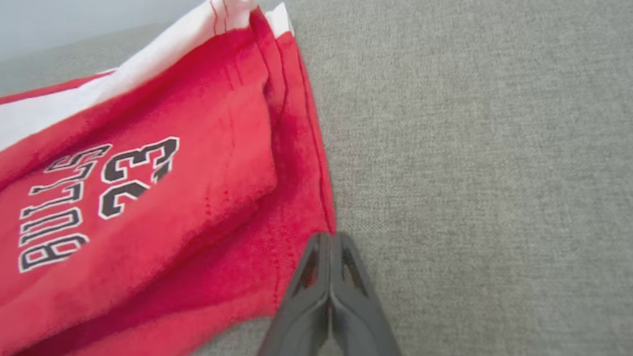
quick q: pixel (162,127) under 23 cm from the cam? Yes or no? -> Yes
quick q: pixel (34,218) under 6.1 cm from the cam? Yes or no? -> No
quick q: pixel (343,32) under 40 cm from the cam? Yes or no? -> Yes
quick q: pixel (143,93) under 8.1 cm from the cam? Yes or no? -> No
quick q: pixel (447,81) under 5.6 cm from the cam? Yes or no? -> No
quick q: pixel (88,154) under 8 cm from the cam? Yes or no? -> No
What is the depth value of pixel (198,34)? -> 14.2 cm
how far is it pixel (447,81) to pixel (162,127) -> 10.8 cm
